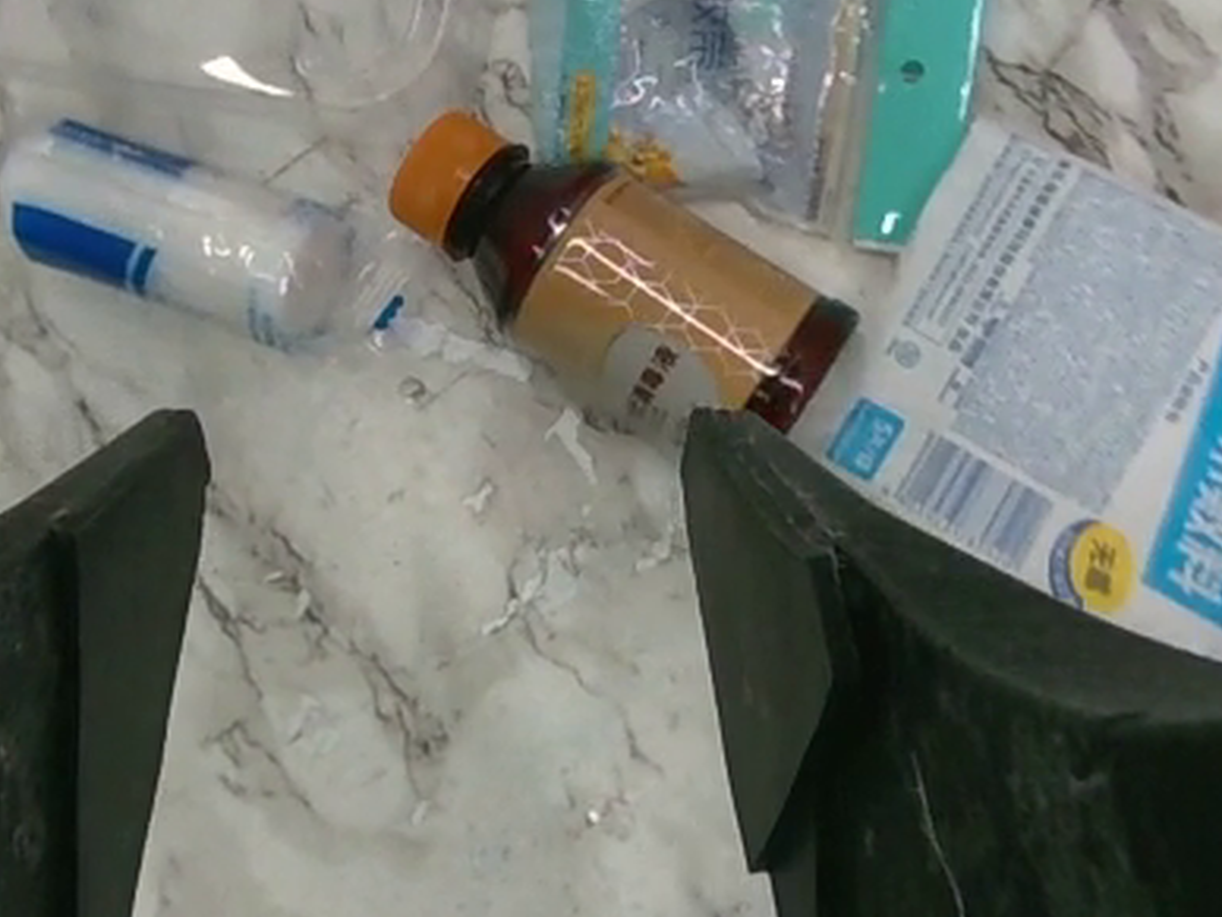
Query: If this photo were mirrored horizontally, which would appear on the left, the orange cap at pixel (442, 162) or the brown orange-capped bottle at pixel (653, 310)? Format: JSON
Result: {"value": "the brown orange-capped bottle"}
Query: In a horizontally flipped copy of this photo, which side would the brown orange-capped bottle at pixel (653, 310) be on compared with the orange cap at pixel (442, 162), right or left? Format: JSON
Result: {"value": "left"}
